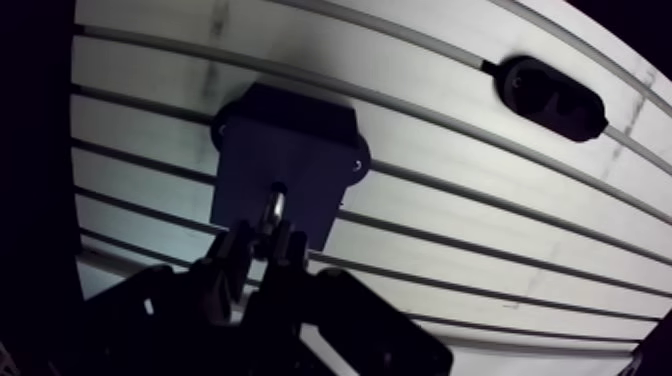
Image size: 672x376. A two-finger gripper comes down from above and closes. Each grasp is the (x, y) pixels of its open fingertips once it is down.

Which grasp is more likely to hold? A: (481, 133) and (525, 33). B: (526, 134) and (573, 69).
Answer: B

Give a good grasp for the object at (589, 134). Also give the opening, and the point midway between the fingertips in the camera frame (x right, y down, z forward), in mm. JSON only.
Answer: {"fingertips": [[525, 135], [583, 75]], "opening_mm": 68, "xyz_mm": [168, -70, 248]}

